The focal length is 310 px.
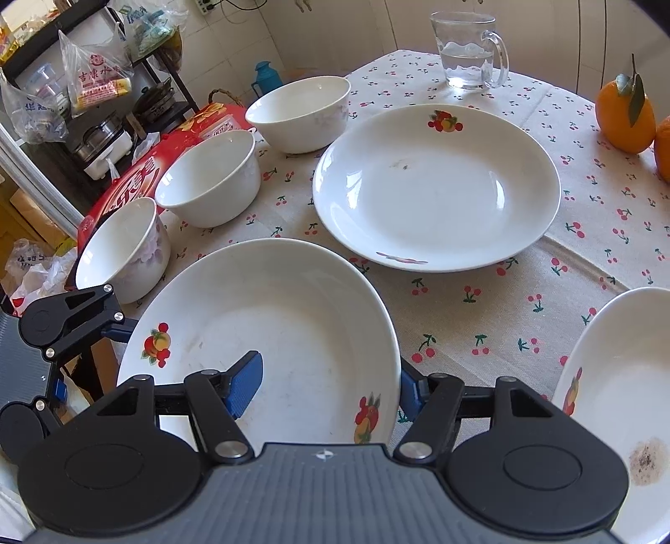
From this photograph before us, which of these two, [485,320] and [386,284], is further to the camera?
[386,284]

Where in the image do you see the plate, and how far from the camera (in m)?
(272, 317), 0.178 m

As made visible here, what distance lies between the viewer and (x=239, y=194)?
0.828 ft

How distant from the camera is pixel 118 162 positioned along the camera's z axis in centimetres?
98.5

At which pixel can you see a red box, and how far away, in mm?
[138,176], 509 mm

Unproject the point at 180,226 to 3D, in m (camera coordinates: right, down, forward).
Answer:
(-0.156, -0.067, 0.307)

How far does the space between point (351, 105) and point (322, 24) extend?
1.299 m

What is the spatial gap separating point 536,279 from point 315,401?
0.155 meters

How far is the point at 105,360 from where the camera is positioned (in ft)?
1.752

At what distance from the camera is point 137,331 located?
16.6 centimetres

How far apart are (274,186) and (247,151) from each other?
0.045 metres

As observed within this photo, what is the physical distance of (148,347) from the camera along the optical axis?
0.168m

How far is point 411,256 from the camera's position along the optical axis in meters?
0.198

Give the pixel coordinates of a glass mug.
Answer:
(468, 50)

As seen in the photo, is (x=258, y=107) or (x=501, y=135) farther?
(x=258, y=107)

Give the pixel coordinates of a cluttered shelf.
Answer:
(84,84)

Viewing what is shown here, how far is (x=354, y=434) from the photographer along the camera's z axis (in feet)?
0.405

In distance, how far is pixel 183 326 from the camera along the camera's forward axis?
183 mm

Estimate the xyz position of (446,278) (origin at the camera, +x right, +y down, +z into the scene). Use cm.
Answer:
(7.8, -0.6, 18.8)

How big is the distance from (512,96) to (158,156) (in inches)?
24.21

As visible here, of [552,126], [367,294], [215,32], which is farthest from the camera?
[215,32]
